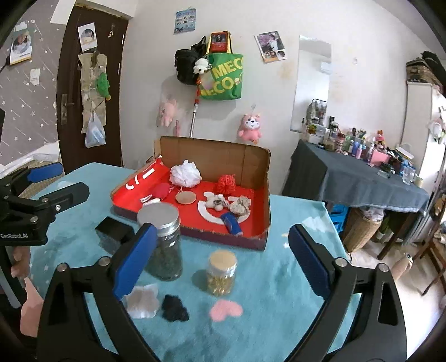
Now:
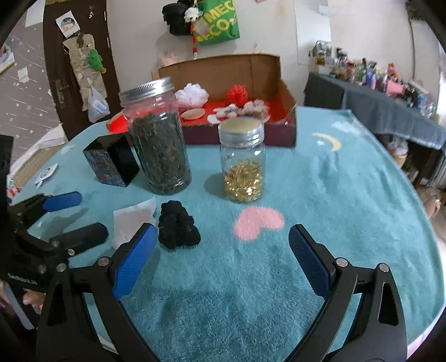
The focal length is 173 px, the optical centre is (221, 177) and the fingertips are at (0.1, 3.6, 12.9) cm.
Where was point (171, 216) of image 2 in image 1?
[173, 308]
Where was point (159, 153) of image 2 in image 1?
[164, 262]
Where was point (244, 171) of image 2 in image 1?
[221, 280]
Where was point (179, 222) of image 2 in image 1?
[178, 311]
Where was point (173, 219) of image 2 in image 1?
[174, 309]
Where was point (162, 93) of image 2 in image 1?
[173, 232]
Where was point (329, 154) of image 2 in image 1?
[290, 258]
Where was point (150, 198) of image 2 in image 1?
[152, 280]
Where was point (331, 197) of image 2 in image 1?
[279, 297]
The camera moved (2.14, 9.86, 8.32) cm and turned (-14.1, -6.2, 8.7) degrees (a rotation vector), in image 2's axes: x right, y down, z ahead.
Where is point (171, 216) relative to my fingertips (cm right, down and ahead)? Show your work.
Same point in image 1: (173, 308)
Lens distortion: too large to triangulate
Depth ≈ 13.5 cm
Right of the camera ≈ -4.1 cm
Down from the camera ≈ 3.2 cm
Offset = (right, down, depth) − fingertips = (-4.1, 3.2, 13.5) − (0.1, 3.6, 12.9) = (-4.2, -0.4, 0.6) cm
Between the fingers? maybe
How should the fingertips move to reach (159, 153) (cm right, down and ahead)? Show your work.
Same point in image 1: (164, 262)
Lens distortion: too large to triangulate
Depth ≈ 16.6 cm
Right of the camera ≈ -6.4 cm
Down from the camera ≈ -2.5 cm
Offset = (right, down, depth) − fingertips = (-6.4, -2.5, 16.6) − (0.1, 3.6, 12.9) = (-6.5, -6.1, 3.7) cm
Between the fingers? no
